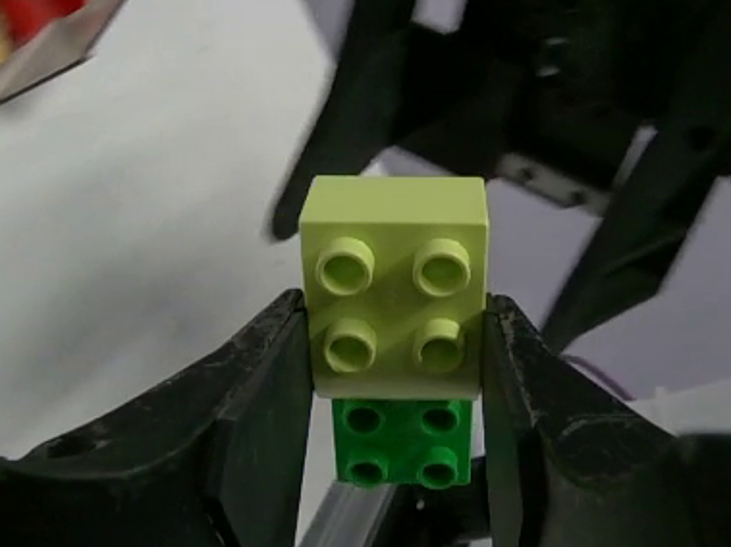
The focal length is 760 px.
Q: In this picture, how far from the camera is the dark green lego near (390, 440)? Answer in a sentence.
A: The camera is 5.9 inches from the dark green lego near (390, 440).
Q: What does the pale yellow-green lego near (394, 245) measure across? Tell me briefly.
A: Approximately 1.2 inches.
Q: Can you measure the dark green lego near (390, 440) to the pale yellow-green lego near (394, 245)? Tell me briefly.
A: Around 1.8 inches, point to point.
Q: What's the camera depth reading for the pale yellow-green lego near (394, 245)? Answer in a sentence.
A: Its depth is about 5.0 inches.
